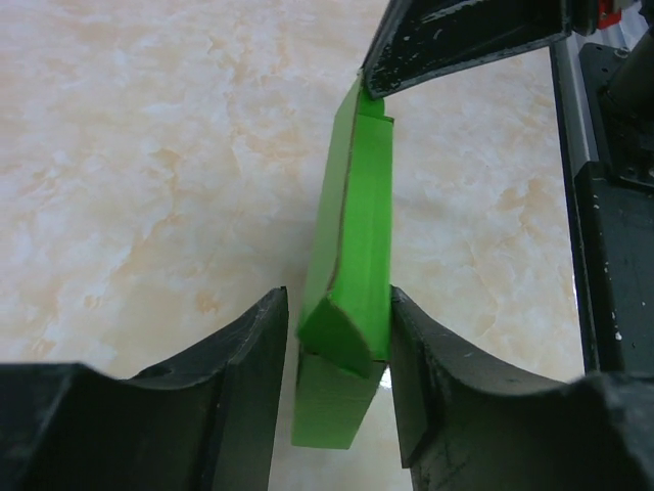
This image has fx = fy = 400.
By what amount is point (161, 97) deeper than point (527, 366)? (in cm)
8.5
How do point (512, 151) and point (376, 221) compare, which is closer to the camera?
point (376, 221)
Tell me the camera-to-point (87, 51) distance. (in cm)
32.0
